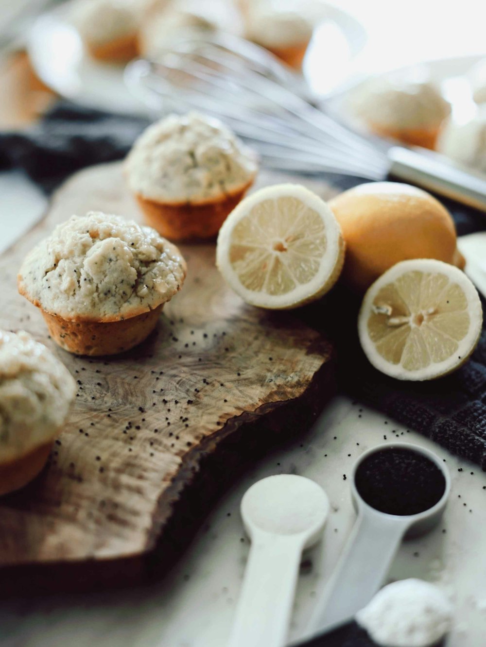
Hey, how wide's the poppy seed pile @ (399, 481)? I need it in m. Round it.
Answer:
0.04
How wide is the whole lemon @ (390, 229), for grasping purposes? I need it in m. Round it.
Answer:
0.06
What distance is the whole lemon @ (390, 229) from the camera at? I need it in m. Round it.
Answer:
0.48
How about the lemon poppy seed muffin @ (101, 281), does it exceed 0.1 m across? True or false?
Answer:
false
